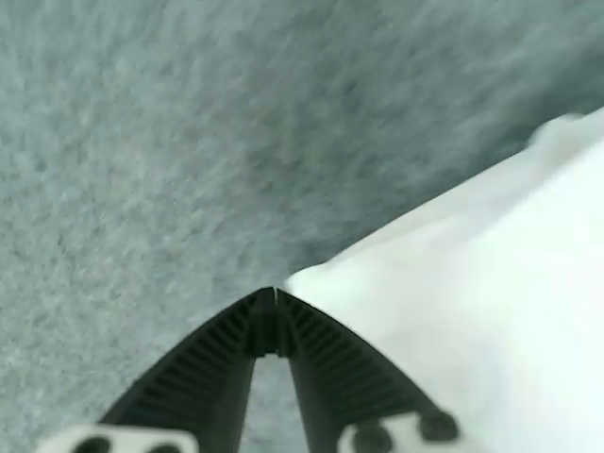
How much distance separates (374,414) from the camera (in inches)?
3.21

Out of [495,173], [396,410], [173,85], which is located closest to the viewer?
[396,410]

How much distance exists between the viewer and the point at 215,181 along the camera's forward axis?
0.180 m

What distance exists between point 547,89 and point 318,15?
92 mm

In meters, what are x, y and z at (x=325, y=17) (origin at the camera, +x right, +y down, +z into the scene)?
(0.010, -0.083, 0.170)

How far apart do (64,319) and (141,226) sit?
0.186ft

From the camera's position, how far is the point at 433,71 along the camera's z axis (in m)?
0.165

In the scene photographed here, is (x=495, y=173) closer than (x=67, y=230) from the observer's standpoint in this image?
Yes

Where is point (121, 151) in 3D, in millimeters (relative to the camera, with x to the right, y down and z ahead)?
(-78, -33, 185)

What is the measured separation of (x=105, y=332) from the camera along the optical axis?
192 millimetres

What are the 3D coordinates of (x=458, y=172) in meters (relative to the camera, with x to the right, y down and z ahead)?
(0.062, -0.022, 0.167)

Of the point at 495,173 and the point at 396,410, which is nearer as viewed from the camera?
the point at 396,410

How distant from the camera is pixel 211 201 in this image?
181 millimetres

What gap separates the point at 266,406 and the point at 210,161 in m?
0.107

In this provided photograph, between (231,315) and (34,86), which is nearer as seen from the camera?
(231,315)

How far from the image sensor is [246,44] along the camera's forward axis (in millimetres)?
175

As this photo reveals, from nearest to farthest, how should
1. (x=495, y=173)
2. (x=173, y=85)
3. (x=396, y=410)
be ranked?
(x=396, y=410) → (x=495, y=173) → (x=173, y=85)

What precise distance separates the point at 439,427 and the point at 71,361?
7.02 inches

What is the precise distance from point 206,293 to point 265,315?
0.073 meters

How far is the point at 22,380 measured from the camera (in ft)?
0.652

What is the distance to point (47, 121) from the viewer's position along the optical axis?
0.619 ft

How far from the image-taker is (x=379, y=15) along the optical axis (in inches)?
6.56

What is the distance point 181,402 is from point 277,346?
39mm
